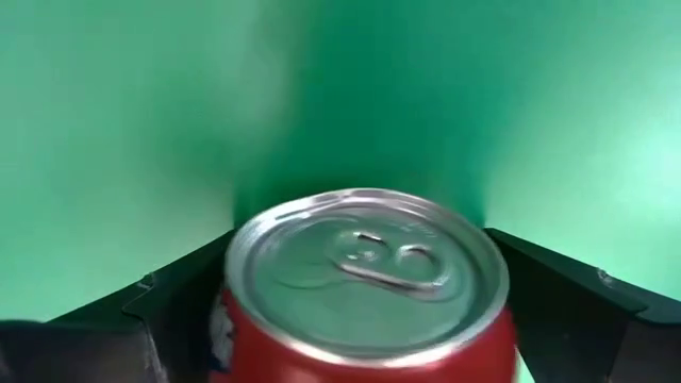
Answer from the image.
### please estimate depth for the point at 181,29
About 0.076 meters.

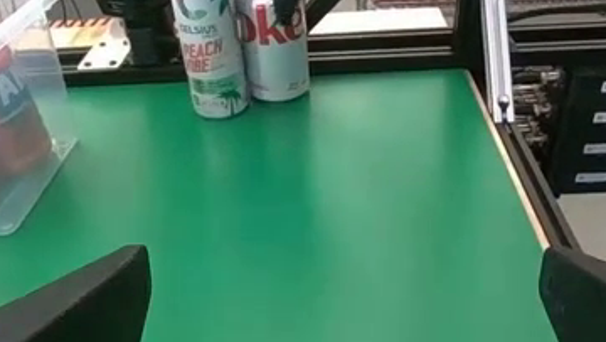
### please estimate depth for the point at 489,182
About 0.467 meters.

